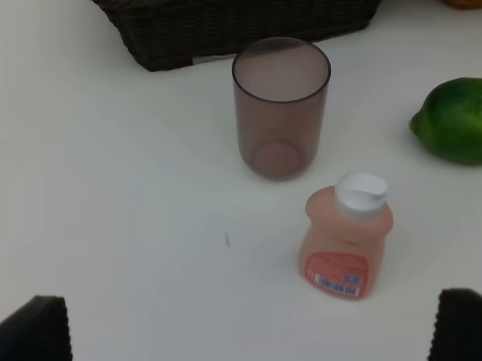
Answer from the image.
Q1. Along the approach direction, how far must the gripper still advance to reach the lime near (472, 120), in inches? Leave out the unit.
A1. 11.8

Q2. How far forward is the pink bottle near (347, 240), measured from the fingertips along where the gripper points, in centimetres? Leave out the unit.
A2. 18.6

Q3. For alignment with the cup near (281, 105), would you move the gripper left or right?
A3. right

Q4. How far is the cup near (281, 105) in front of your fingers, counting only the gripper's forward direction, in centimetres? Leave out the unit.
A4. 25.8

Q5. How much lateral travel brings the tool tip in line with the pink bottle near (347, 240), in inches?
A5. 2.5 right

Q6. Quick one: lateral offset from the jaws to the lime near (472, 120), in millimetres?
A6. 174 right

